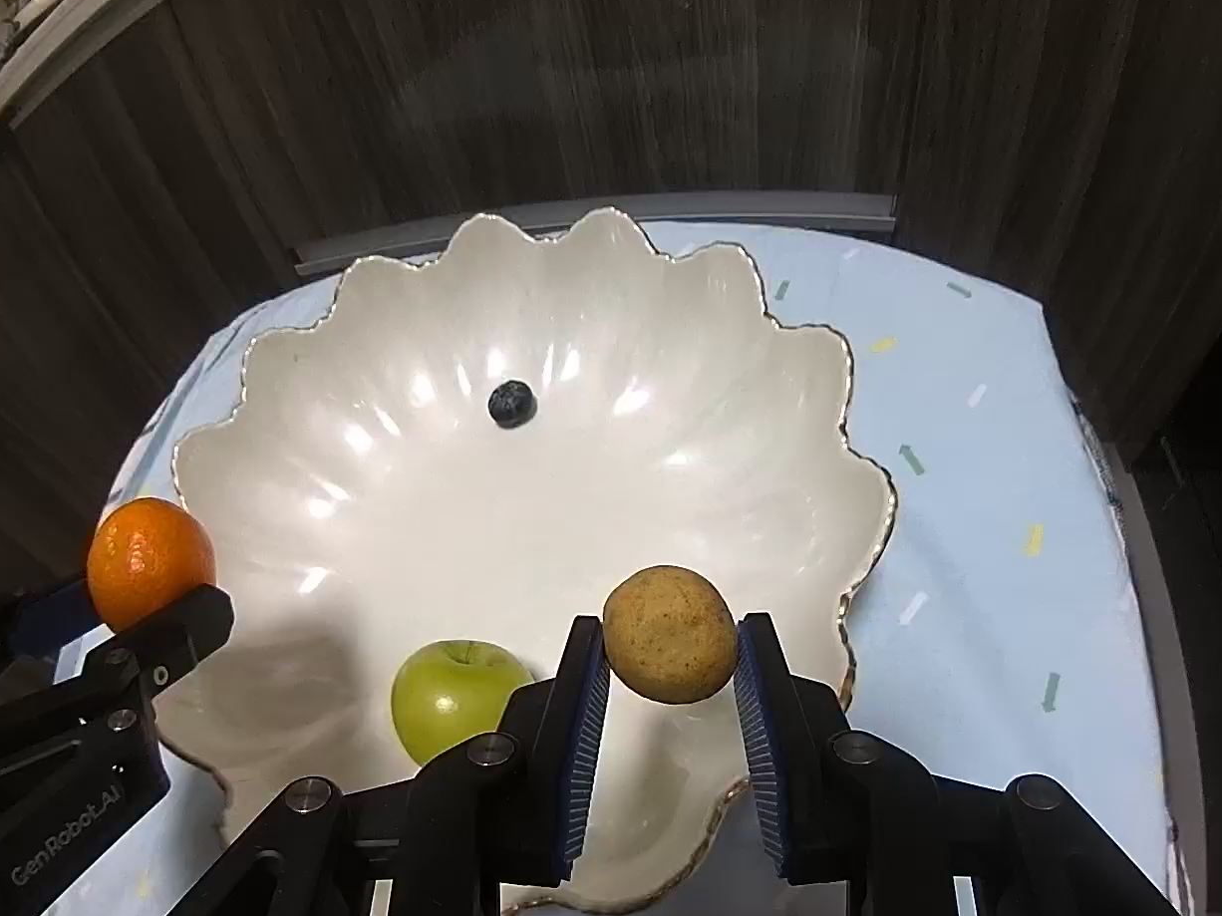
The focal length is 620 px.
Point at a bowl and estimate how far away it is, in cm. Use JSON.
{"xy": [375, 521], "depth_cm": 25.8}
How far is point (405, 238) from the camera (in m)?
0.50
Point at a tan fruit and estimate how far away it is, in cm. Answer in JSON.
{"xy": [669, 624], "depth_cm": 10.9}
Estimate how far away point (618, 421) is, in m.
0.27
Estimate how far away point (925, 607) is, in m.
0.21
